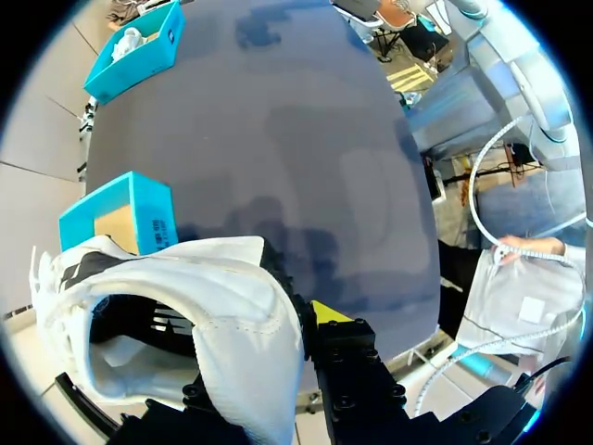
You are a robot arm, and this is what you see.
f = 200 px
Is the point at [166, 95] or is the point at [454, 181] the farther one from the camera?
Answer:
The point at [454, 181], it's more distant.
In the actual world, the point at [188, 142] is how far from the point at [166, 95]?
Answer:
About 20 centimetres, straight-line.
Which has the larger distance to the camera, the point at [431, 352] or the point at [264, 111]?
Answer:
the point at [431, 352]
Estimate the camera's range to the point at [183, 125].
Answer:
About 36 centimetres.
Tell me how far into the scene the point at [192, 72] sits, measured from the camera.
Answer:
Roughly 36 centimetres from the viewpoint.
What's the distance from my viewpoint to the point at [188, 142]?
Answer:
Roughly 37 centimetres from the viewpoint.
